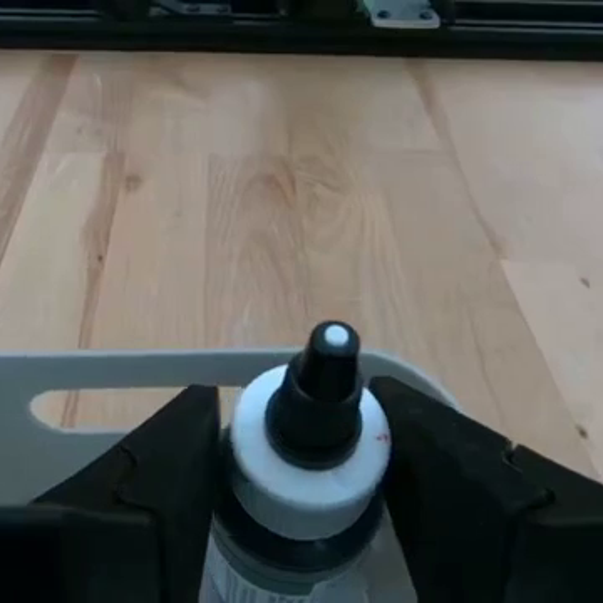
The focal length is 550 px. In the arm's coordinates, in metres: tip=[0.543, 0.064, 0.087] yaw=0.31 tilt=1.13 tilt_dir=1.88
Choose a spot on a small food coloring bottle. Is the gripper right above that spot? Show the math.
Small food coloring bottle: pixel (312, 439)
Spot straight below the gripper: (275, 551)
Gap right in the picture ≈ 0.000 m
Gap up in the picture ≈ -0.019 m (as if seen from straight overhead; perspective puts the point's pixel above the landing spot)
Picture right, in the arm's axes = (cos(yaw), sin(yaw)) = (cos(0.31), sin(0.31)) = (0.952, 0.305)
Picture up, in the arm's axes = (-sin(yaw), cos(yaw)) = (-0.305, 0.952)
Move = gap right · picture right + gap up · picture up = 0.000 · (0.952, 0.305) + (-0.019) · (-0.305, 0.952) = (0.006, -0.018) m
Target = tip + move = (0.543, 0.064) + (0.006, -0.018) = (0.549, 0.046) m
Length of the move = √(0.006² + (-0.018)²) = 0.019 m
Lined up (within 0.02 m)? 0.019 < 0.02, so yes
